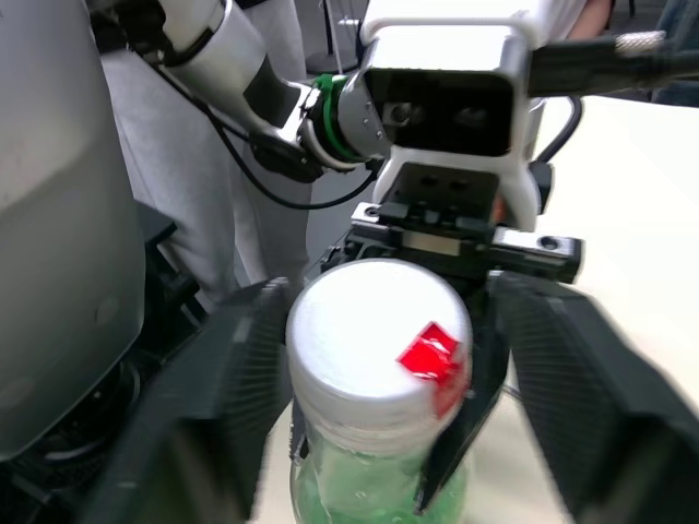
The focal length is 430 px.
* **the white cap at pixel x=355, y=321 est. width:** 3.5 cm
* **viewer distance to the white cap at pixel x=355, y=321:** 8.7 cm
